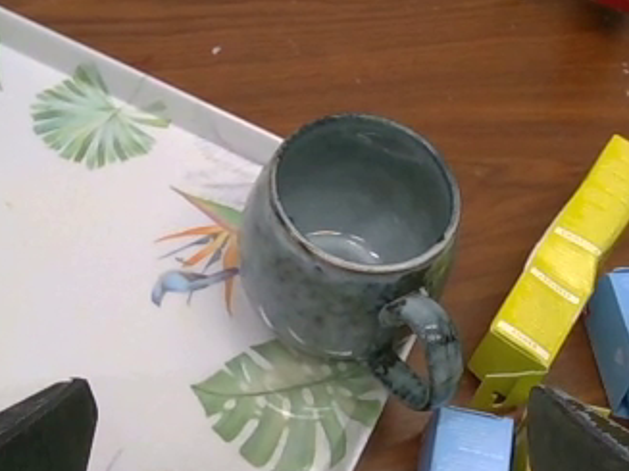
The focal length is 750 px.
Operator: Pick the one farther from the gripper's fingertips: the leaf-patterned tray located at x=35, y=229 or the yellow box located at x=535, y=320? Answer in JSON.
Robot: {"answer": "leaf-patterned tray"}
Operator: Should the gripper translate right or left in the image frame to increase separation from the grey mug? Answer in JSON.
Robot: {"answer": "left"}
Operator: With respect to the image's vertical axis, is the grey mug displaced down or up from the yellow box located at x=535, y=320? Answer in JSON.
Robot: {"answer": "up"}
